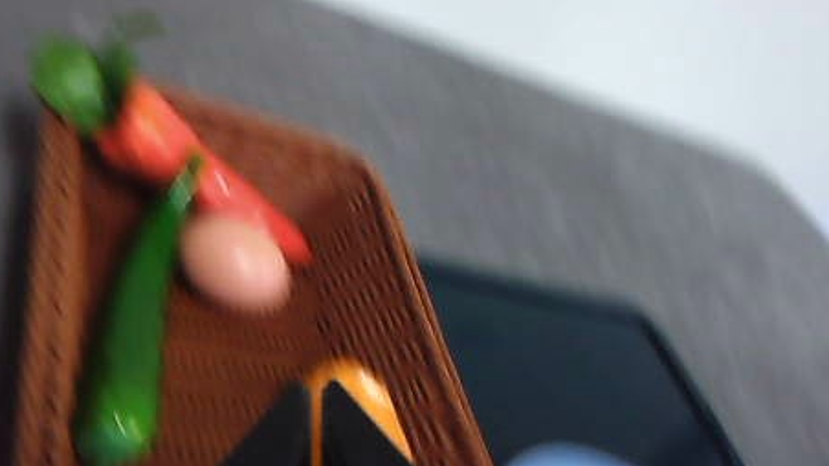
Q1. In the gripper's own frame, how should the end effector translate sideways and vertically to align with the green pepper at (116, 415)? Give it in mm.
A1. The sideways and vertical offset from the gripper's axis to the green pepper at (116, 415) is 75 millimetres left and 109 millimetres down.

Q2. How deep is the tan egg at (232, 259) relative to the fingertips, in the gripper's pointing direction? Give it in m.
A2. Looks like 0.26 metres.

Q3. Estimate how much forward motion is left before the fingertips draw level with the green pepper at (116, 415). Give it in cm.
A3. About 16 centimetres.

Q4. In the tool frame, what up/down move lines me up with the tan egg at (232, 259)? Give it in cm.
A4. The up/down offset of the tan egg at (232, 259) from the tool axis, in the gripper frame, is 9 centimetres down.

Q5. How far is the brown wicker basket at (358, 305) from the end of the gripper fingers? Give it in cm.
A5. I estimate 32 centimetres.

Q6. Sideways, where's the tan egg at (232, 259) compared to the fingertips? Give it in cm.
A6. 4 centimetres left, approximately.

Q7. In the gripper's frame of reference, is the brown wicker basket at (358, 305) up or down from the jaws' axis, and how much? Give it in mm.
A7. The gripper's vertical error to the brown wicker basket at (358, 305), expressed in its own frame, is 132 millimetres down.

